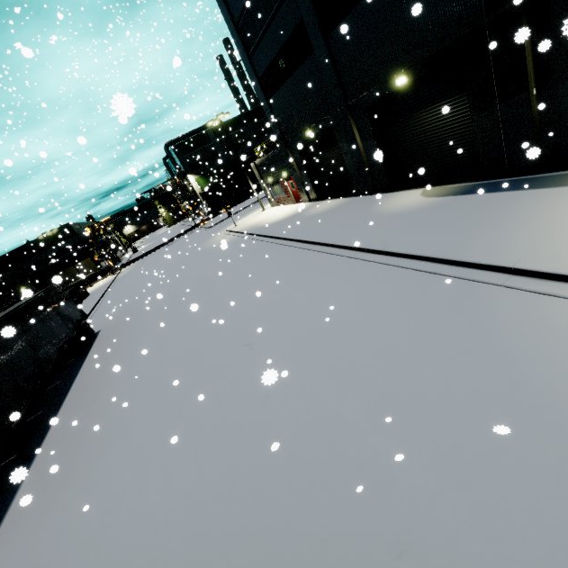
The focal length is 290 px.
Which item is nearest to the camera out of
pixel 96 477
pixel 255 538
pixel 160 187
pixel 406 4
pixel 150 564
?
pixel 255 538

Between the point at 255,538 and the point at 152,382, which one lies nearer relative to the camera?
the point at 255,538

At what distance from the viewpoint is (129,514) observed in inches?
222

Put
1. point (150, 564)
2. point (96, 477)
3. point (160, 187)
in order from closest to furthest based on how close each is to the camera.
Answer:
point (150, 564) < point (96, 477) < point (160, 187)

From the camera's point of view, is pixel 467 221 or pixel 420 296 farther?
pixel 467 221

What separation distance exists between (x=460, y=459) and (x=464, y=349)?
83.3 inches

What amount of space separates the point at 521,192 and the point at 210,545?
12.0 m

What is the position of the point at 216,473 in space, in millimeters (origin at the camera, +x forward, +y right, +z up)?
(5532, -1300, -3640)

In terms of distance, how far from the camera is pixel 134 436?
773cm

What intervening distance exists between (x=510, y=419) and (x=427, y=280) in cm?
430

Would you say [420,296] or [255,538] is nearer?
[255,538]

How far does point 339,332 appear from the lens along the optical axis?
7.55 meters

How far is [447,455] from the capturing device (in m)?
4.03

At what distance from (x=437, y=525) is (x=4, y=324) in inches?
611

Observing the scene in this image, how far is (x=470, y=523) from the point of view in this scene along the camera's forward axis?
3.34 m

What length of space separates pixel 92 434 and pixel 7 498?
2362mm

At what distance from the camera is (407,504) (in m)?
3.76

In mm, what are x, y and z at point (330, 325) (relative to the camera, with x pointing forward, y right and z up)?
(8024, 1305, -1154)

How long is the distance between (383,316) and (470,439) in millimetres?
3535

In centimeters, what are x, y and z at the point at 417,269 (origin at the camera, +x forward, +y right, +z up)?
(838, 388, 42)

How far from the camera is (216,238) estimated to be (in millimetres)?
31847

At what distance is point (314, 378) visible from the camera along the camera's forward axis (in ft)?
21.4

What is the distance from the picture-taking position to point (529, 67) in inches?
329
